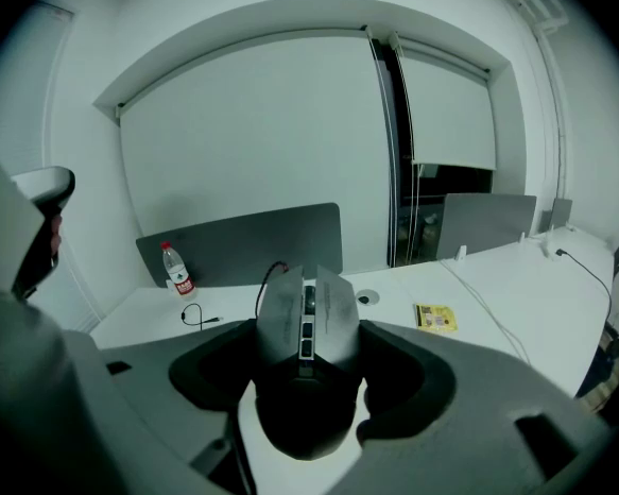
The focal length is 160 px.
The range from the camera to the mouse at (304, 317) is 10.1 centimetres.
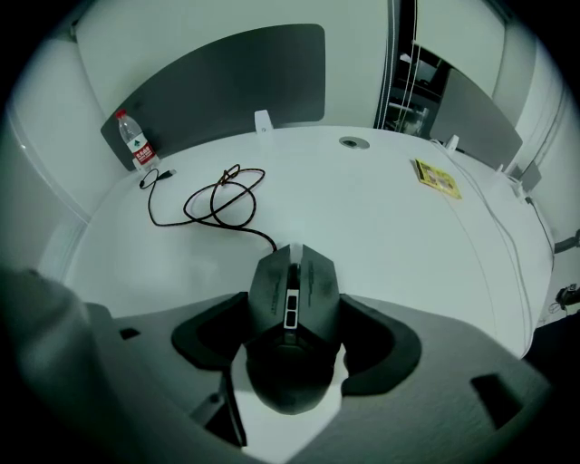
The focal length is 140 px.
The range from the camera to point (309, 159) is 21.4 centimetres.
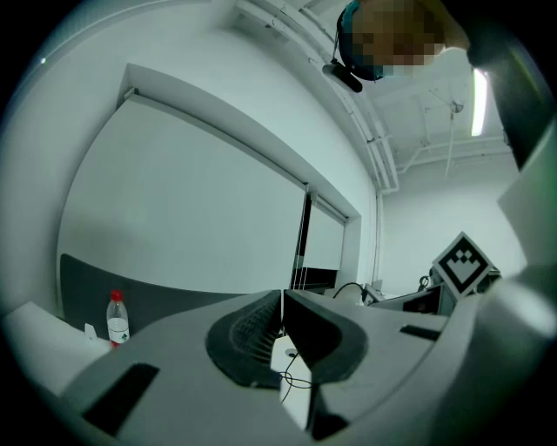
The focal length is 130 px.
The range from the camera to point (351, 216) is 140.7 centimetres.
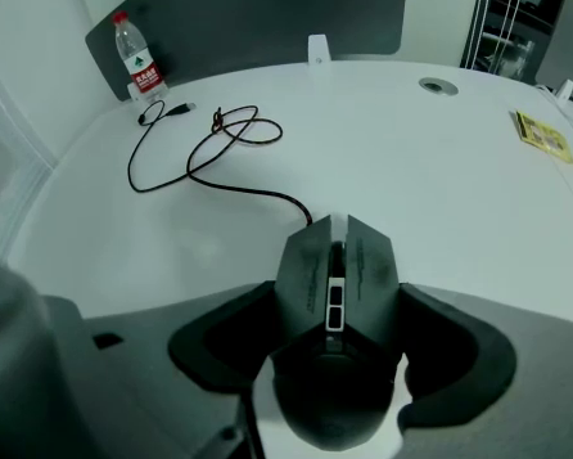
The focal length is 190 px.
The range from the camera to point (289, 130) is 20.1 centimetres.
